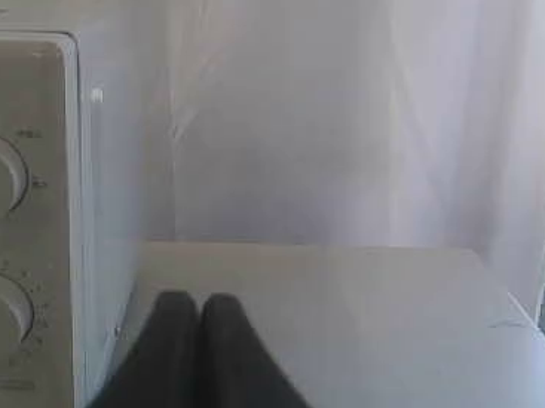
Say the depth of the spot at 513,45. Use m. No need to be exact. Just the number. Answer: 0.66
Please tell me the depth of the spot at 462,147 as seen from the camera. Use m. No need to be exact. Just the number. Answer: 0.70
Need depth of the spot at 349,177 from the camera. Use m. No need to be exact. Just the number. Answer: 0.70
Depth of the spot at 94,21 from the viewer in m? No need to be exact. Just the number. Answer: 0.37
